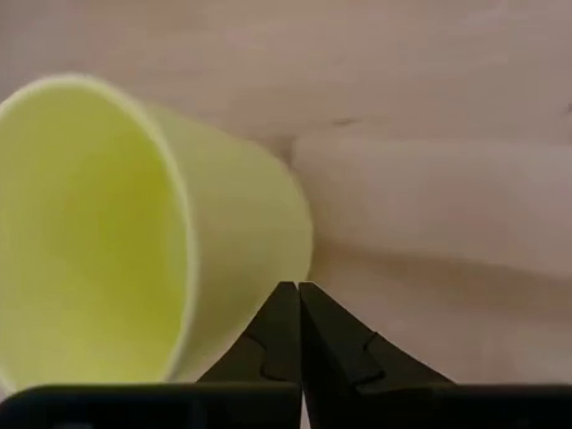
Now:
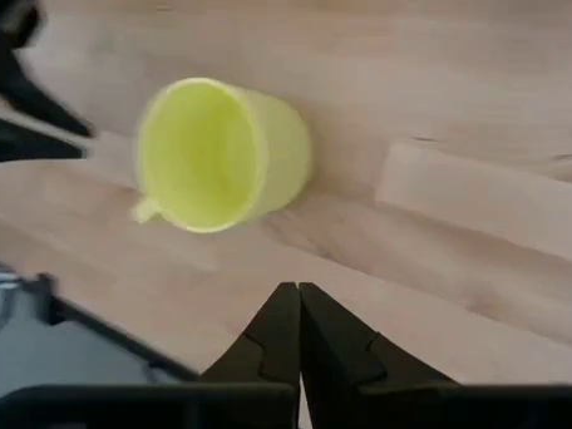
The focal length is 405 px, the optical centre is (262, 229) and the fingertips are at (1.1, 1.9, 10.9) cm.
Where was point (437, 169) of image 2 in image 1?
[376, 167]
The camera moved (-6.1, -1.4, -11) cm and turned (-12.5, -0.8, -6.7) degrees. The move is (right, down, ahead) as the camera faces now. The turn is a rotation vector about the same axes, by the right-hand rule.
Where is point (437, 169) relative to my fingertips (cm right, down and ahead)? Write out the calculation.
Same point in image 1: (376, 167)
Lens distortion: small
With the camera's turn undone = (376, 167) rotated by (12.5, 0.8, 6.7) degrees = (401, 87)
Shift in y = 87 - 169 = -82 px
Pixels from centre = 87 - 229 = -142 px
Depth = (focal length * move down - pixels from centre * move ahead) / shift = (405 * (-1.4) - (-142) * (-11)) / (-82) = (-567 - 1562) / (-82) = -2129 / (-82) = 26.0 cm
Right of the camera = (x - centre x) * depth / focal length = (437 - 262) * 26.0 / 405 = 11.2 cm
Down from the camera = (y - centre y) * depth / focal length = (169 - 229) * 26.0 / 405 = -3.9 cm
From the fingertips = (right, down, depth) - fingertips = (11.2, -3.9, 26.0) - (1.1, 1.9, 10.9) = (10.1, -5.8, 15.1) cm
Would closing now pinch that exact spot? no
